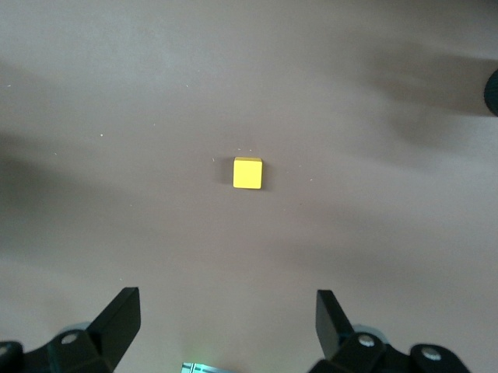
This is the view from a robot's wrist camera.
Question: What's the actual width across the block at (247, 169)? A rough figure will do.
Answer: ~5 cm

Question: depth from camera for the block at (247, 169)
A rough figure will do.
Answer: ~53 cm

